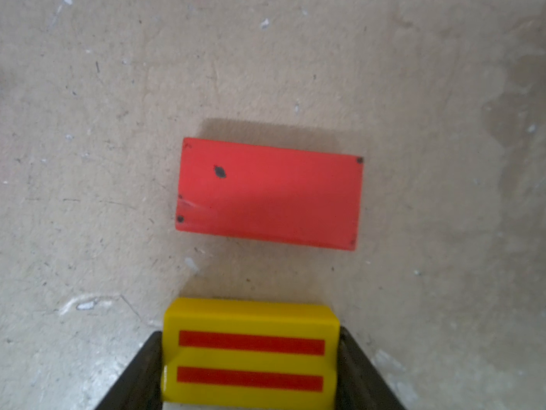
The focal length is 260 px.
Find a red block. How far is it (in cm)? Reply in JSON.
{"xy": [268, 193], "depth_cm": 8.4}
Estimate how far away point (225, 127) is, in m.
0.10
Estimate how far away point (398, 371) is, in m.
0.10
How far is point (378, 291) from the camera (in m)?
0.10
